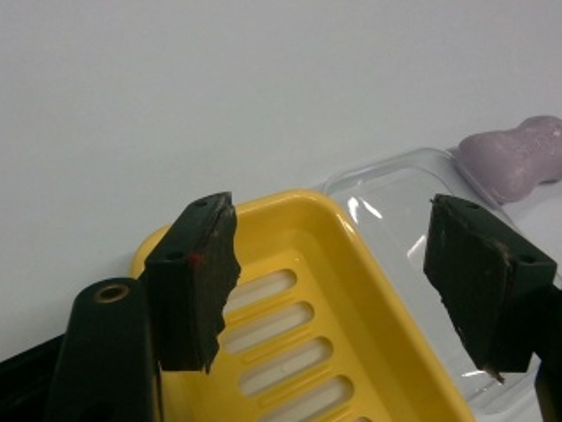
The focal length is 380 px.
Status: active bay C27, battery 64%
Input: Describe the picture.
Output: A black gripper is open above a slotted dish and a see-through container on a pale surface, with a rounded mauve object off to the right.
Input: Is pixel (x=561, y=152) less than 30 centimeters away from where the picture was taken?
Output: yes
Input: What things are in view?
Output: Yellow slotted tray, clear plastic container, purplish lumpy object, black gripper
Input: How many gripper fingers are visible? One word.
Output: Two
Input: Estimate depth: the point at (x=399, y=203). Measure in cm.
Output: 22.4 centimeters
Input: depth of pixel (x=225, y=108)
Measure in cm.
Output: 24.8 centimeters
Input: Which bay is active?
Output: C27
